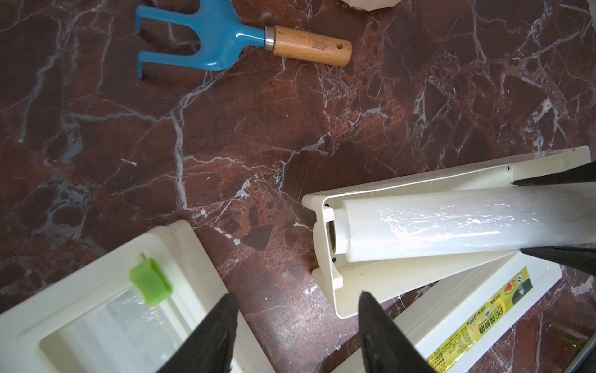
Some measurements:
Between the spot at pixel column 499, row 310 and the spot at pixel column 121, row 148, the nearer to the camera turns out to be the spot at pixel column 121, row 148.
Between the spot at pixel column 448, row 48 and the spot at pixel column 205, row 48, the nearer to the camera turns out to be the spot at pixel column 205, row 48.
Between the spot at pixel column 158, row 265 and the spot at pixel column 251, row 236, the nearer to the camera turns out to be the spot at pixel column 158, row 265.
Along the camera's viewing axis, the spot at pixel column 255, row 173 is 8.1 inches out.
distance from the spot at pixel column 205, row 48 to the spot at pixel column 255, row 173 is roughly 4.3 inches
The direct distance between the spot at pixel column 251, row 236 and the spot at pixel column 499, row 310 works out to 12.2 inches.
